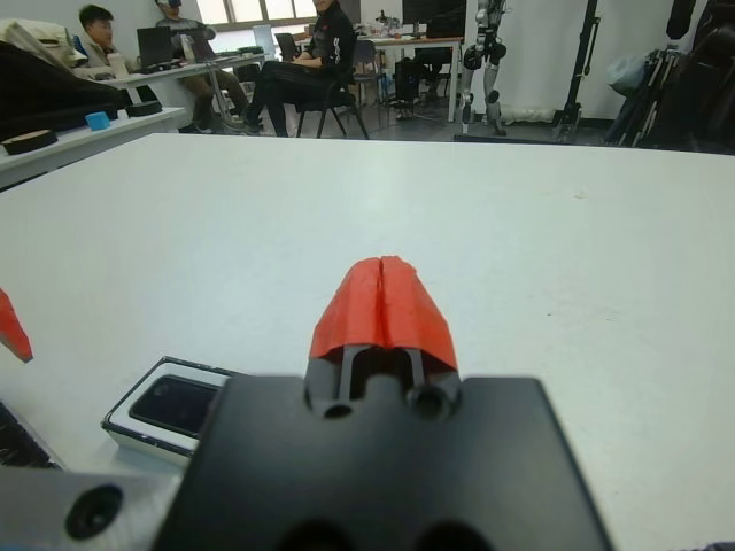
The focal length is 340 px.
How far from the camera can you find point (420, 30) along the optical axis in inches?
133.75

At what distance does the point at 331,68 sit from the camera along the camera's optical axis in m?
2.556

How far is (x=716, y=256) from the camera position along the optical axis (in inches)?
11.27

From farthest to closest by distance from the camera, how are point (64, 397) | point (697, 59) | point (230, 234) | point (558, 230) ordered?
point (697, 59), point (230, 234), point (558, 230), point (64, 397)

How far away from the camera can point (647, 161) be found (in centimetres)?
46.9

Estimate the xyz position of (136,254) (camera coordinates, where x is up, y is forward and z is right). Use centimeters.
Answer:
(4.5, 36.2, -25.7)

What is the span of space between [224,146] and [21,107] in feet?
2.773

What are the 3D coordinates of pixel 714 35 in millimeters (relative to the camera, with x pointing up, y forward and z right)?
(973, 1193, 1248)

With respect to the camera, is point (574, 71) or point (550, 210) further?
point (574, 71)

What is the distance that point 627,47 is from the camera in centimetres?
260.7

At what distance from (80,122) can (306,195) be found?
1.137 metres

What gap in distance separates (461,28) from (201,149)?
11.643 feet

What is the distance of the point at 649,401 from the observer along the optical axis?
18.7 cm

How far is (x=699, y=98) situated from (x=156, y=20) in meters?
4.178

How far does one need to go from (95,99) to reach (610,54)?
11.283ft

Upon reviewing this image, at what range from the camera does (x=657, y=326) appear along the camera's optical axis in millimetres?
229

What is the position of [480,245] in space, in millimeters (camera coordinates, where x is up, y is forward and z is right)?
(50, 328, 98)

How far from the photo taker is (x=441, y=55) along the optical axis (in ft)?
11.677

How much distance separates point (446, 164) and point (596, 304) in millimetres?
334

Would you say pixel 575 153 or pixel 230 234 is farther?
pixel 575 153

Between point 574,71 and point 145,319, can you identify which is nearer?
point 145,319

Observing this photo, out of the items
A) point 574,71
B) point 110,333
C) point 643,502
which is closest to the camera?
point 643,502

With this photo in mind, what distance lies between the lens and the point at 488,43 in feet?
9.016
